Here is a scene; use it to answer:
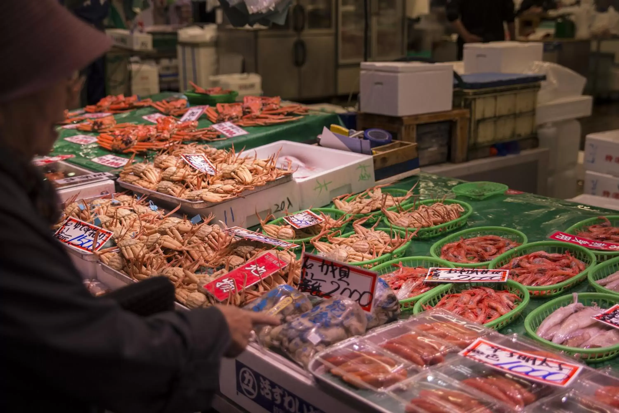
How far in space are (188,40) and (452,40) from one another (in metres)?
4.91

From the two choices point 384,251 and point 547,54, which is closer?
point 384,251

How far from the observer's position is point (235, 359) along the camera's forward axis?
6.30ft

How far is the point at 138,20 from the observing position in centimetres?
1182

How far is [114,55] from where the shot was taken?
8.18m

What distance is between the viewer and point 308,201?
315 cm

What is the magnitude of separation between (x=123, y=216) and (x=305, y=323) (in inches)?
55.1

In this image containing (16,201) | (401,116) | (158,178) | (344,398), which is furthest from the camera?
(401,116)

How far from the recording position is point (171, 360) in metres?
1.04

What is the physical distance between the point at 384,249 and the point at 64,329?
69.5 inches

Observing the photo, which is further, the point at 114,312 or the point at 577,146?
the point at 577,146

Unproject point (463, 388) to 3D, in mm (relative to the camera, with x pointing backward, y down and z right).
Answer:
(-1512, 454, 384)

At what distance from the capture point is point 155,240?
2.47m

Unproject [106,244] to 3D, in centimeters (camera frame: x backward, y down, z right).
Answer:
(-257, 16, -86)

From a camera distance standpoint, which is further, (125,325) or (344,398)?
(344,398)

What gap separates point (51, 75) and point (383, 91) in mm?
3295

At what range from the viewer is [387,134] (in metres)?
3.88

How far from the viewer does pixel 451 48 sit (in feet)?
36.4

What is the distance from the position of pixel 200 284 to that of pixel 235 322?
914 millimetres

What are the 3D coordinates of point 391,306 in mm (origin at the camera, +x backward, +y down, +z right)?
(-1873, 308, 253)

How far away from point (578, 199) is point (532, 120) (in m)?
1.24

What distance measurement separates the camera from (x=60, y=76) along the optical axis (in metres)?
0.96

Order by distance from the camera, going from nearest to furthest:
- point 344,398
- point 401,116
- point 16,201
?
point 16,201 < point 344,398 < point 401,116
